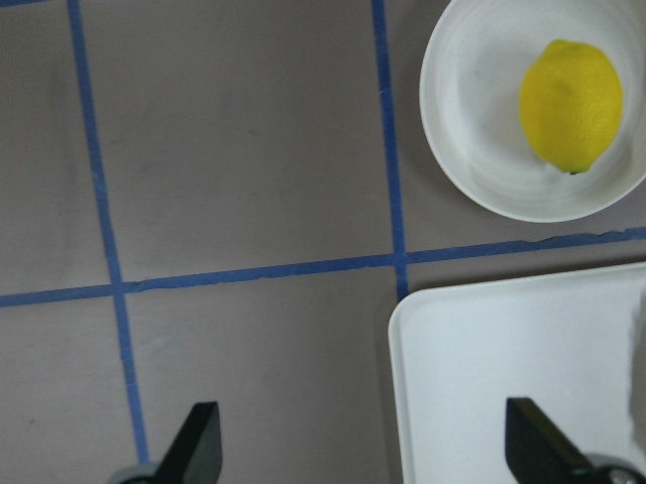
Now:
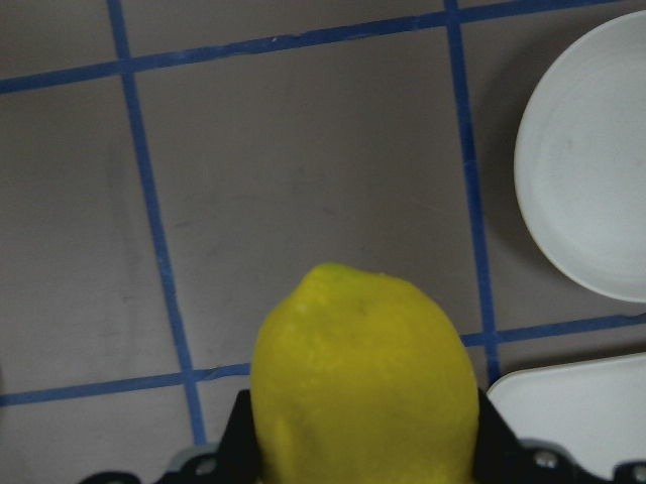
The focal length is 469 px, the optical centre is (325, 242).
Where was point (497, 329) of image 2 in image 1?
[406, 250]
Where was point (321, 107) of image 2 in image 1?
[247, 35]
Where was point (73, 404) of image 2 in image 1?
[8, 312]
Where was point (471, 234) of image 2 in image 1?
[385, 159]
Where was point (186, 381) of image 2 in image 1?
[115, 293]
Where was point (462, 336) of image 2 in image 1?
[374, 256]
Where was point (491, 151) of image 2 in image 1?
[403, 82]
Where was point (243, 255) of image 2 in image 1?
[172, 173]
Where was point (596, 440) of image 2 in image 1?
[501, 361]
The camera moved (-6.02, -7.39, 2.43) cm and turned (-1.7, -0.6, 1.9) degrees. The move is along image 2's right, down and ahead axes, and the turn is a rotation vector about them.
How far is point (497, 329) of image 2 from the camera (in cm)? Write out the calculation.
In image 1: (406, 250)
Lens distortion: small
With the camera's turn undone = (406, 250) rotated by (1.7, 0.6, -1.9) degrees = (411, 233)
Parallax in y = 233 - 329 = -96 px
Pixels from centre = 233 - 242 = -9 px
Depth = (focal length * move down - pixels from centre * move ahead) / parallax = (469 * (-7.39) - (-9) * 2.43) / (-96) = (-3465.91 - (-21.87)) / (-96) = -3444.04 / (-96) = 35.9 cm
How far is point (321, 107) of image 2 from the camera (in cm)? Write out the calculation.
In image 1: (247, 35)
Lens distortion: small
With the camera's turn undone = (247, 35) rotated by (1.7, 0.6, -1.9) degrees = (244, 21)
Parallax in y = 21 - 107 = -86 px
Pixels from centre = 21 - 242 = -221 px
Depth = (focal length * move down - pixels from centre * move ahead) / parallax = (469 * (-7.39) - (-221) * 2.43) / (-86) = (-3465.91 - (-537.03)) / (-86) = -2928.88 / (-86) = 34.1 cm
